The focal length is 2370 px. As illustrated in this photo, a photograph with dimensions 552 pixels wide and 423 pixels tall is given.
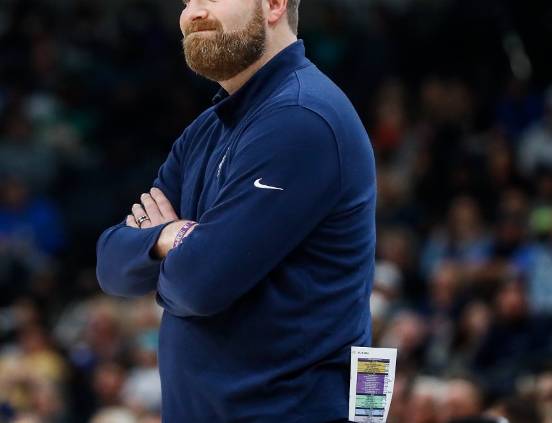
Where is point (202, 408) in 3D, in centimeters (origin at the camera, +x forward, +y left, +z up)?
(466, 14, -39)

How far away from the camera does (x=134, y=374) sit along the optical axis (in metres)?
15.7

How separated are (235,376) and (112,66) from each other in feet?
60.7

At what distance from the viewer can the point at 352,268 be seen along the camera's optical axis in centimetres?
483

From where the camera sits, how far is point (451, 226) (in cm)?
1740

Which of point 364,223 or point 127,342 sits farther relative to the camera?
point 127,342

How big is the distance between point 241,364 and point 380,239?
1314 centimetres

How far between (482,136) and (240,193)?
14501 mm

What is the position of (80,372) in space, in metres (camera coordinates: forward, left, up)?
(16.57, 1.37, -1.13)

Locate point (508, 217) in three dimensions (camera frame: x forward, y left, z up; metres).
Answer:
(17.05, -1.67, -0.04)

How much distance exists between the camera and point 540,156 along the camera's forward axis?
1826cm

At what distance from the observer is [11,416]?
15079 millimetres

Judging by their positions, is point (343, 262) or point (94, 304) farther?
point (94, 304)

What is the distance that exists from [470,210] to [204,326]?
12.5 m

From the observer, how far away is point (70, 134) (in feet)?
71.2

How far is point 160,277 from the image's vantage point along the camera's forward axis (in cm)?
472

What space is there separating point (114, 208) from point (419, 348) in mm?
5300

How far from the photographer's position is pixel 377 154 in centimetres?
1929

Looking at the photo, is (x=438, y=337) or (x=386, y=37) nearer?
(x=438, y=337)

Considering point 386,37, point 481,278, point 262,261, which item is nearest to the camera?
point 262,261

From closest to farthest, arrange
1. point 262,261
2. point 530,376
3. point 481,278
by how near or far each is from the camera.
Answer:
point 262,261, point 530,376, point 481,278

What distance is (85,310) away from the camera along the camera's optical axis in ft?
58.7

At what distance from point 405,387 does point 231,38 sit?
8.65m
